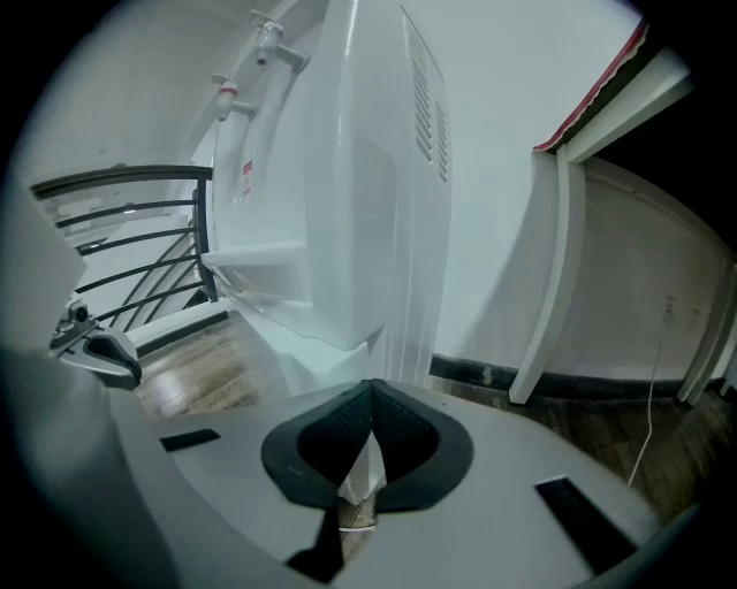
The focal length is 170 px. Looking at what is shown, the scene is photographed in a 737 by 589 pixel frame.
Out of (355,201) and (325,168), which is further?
(355,201)

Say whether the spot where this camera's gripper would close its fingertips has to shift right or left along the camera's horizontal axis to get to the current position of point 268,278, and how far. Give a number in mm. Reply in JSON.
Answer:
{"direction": "left", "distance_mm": 73}

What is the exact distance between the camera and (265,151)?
0.427 feet

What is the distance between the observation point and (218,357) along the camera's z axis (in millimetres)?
615

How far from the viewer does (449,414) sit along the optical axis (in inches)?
2.47

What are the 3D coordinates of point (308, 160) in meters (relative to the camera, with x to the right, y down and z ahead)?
(-0.033, -0.070, 0.072)

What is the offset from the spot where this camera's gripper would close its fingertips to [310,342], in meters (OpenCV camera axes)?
(-0.036, -0.022, 0.009)

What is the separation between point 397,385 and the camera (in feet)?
0.32

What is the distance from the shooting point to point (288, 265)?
108mm

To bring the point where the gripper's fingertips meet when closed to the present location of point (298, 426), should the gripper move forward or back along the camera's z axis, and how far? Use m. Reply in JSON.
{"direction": "back", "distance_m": 0.050}

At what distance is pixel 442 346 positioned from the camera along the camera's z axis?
1.777 feet

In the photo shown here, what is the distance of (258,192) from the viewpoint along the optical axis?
152 millimetres

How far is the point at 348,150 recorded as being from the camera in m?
0.07

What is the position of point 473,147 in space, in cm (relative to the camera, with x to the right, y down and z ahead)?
(27.4, -40.8, 34.4)

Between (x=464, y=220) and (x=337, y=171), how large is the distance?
1.528 ft

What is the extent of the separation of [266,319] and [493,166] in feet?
1.92

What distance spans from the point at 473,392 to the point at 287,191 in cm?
68.3

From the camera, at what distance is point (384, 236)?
110mm

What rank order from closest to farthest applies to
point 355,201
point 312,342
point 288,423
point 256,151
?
point 288,423
point 355,201
point 312,342
point 256,151

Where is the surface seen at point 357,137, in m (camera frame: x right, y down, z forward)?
(-0.007, -0.078, 0.066)

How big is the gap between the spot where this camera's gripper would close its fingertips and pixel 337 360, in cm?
2.0

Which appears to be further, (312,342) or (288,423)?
(312,342)

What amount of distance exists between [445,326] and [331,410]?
0.52m

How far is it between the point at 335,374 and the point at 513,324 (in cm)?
53.5

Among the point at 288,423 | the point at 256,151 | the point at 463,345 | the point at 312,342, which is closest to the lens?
the point at 288,423

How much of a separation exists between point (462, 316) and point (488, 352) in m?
0.15

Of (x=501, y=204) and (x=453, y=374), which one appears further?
(x=453, y=374)
